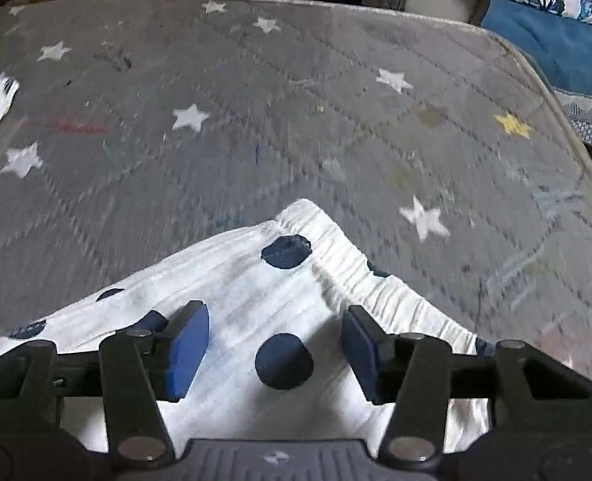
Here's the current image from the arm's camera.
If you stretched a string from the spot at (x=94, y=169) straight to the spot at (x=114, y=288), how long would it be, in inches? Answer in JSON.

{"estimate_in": 3.0}

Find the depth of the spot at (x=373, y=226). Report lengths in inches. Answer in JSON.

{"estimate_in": 8.1}

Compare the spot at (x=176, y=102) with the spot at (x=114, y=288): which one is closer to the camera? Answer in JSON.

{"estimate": "spot at (x=114, y=288)"}

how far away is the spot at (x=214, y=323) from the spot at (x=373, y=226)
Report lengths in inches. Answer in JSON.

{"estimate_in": 3.6}

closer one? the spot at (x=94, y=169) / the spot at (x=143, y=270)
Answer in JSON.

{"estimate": "spot at (x=143, y=270)"}

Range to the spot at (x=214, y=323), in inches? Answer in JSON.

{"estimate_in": 5.8}

